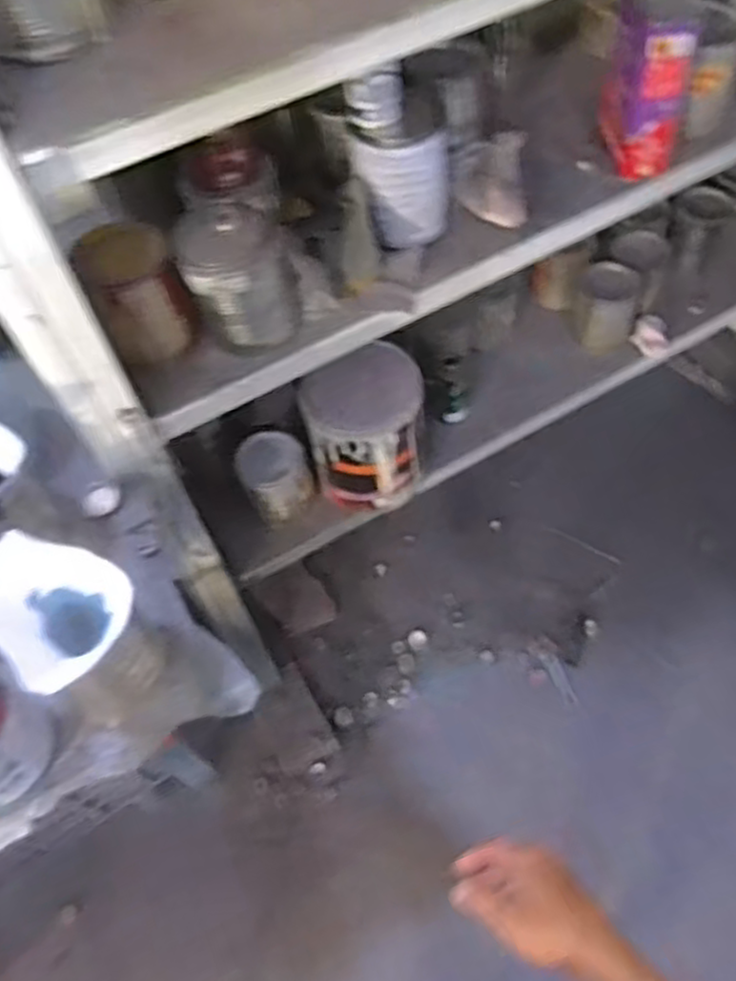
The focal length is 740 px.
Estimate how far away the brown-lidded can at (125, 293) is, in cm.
76.1
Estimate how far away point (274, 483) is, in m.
1.03
